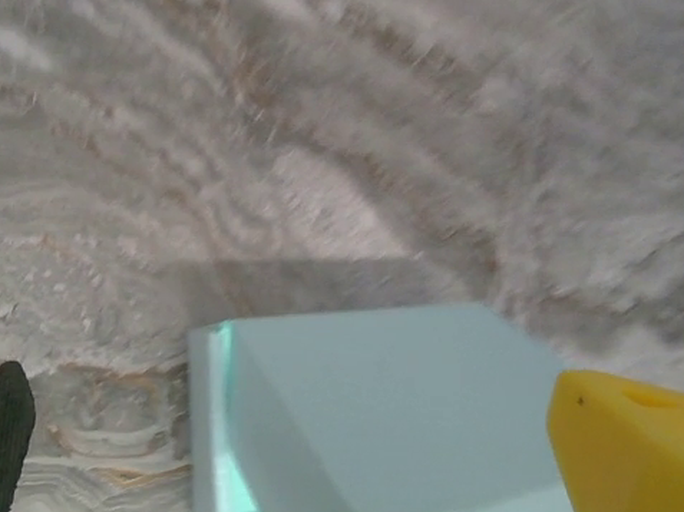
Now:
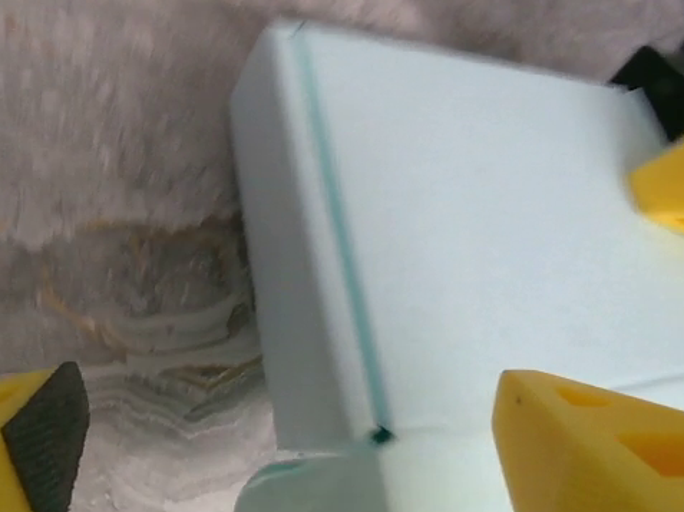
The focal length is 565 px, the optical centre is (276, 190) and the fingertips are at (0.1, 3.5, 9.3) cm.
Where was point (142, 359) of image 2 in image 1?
[81, 457]
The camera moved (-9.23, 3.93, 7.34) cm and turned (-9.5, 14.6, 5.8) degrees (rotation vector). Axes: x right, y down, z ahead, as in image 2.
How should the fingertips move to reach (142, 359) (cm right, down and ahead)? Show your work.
Match in image 1: (81, 457)
Lens distortion: small
With the camera's turn undone = (81, 457) rotated by (9.5, -14.6, -5.8) degrees = (-52, 400)
Parallax in x = -52 - 142 = -194 px
Pixels from centre = -52 - 276 = -328 px
Depth = (focal length * move right - pixels from centre * move ahead) / parallax = (565 * (-9.23) - (-328) * 7.34) / (-194) = (-5214.95 - (-2407.52)) / (-194) = -2807.43 / (-194) = 14.5 cm
Right of the camera = (x - centre x) * depth / focal length = (142 - 276) * 14.5 / 565 = -3.4 cm
Down from the camera = (y - centre y) * depth / focal length = (359 - 190) * 14.5 / 565 = 4.3 cm
Offset = (right, down, depth) - fingertips = (-3.4, 4.3, 14.5) - (0.1, 3.5, 9.3) = (-3.5, 0.8, 5.2) cm
Between the fingers? no
